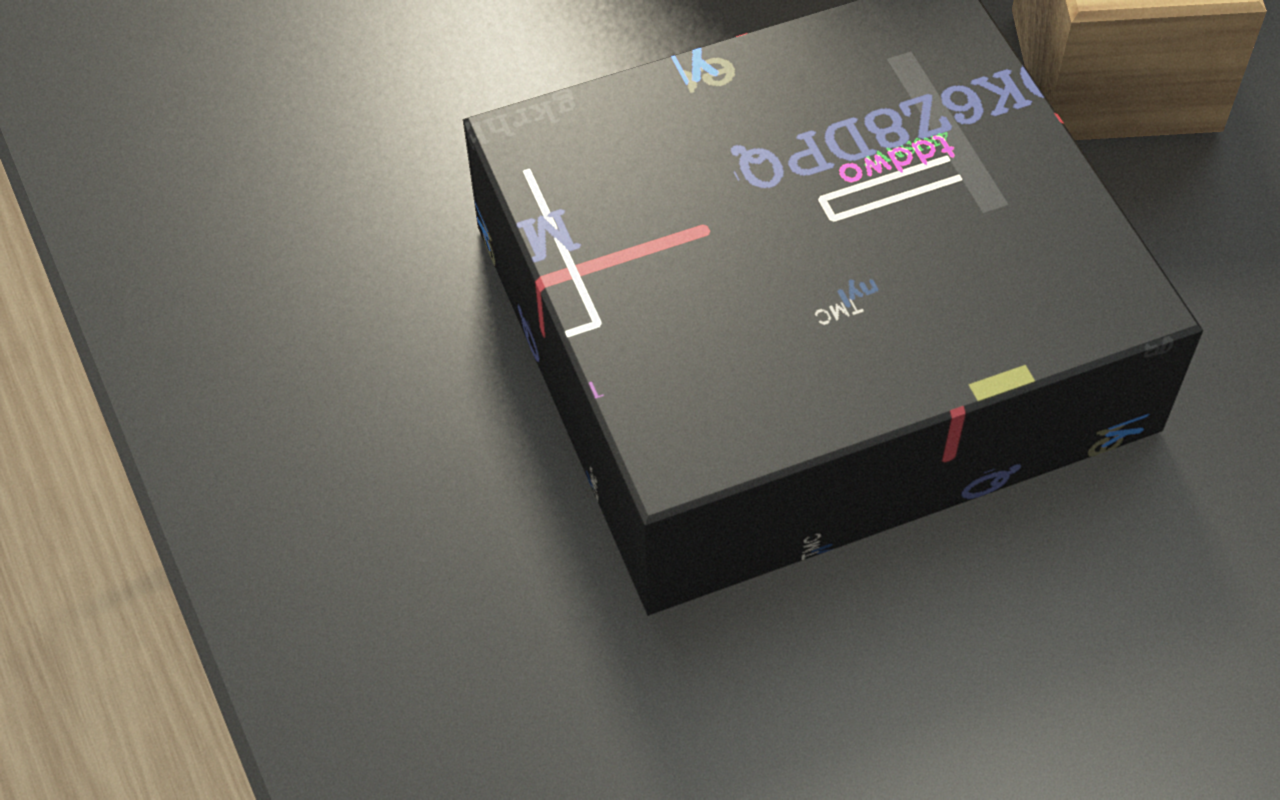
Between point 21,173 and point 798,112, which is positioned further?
point 21,173

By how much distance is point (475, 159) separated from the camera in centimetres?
29.4

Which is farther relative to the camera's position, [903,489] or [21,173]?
[21,173]

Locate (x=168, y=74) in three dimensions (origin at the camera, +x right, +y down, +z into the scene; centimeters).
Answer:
(-8.3, -5.7, 33.7)

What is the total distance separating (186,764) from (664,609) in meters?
0.944

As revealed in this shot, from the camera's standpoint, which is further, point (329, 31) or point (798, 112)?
point (329, 31)

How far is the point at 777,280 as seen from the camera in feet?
0.903

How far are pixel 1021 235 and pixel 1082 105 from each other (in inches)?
1.90

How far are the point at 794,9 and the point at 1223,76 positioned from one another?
7.6cm

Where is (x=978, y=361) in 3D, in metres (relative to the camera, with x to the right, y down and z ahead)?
(0.047, -0.005, 0.267)

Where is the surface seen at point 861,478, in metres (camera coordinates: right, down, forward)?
(0.031, 0.011, 0.267)

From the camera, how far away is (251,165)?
0.325 metres

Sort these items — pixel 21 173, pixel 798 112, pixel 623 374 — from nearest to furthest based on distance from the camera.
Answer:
pixel 623 374, pixel 798 112, pixel 21 173

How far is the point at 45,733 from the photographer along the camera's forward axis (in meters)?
1.172

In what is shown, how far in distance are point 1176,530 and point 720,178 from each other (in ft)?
0.280

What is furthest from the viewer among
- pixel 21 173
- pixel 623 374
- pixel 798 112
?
pixel 21 173

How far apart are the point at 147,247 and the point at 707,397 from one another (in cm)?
10.7

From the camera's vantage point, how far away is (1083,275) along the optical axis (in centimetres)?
27.5

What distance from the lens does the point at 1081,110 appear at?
318 millimetres

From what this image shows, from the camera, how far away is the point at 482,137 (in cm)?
29.1

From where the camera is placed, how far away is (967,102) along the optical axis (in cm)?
29.3

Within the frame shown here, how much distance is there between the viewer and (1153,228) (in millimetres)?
315

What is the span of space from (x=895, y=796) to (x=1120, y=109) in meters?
0.125
